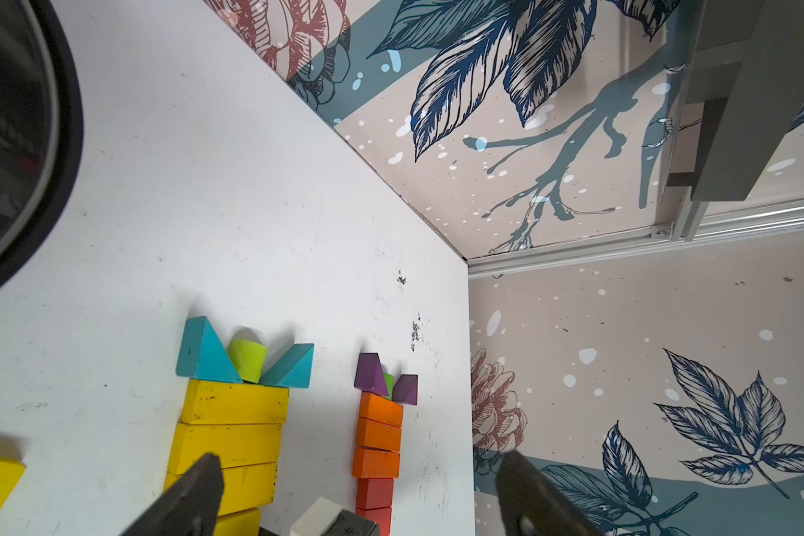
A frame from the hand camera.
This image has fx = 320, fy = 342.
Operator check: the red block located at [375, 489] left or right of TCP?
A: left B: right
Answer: B
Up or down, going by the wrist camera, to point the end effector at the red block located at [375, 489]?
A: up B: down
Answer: B
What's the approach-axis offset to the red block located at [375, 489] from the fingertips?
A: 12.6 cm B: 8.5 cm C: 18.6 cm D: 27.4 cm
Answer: C
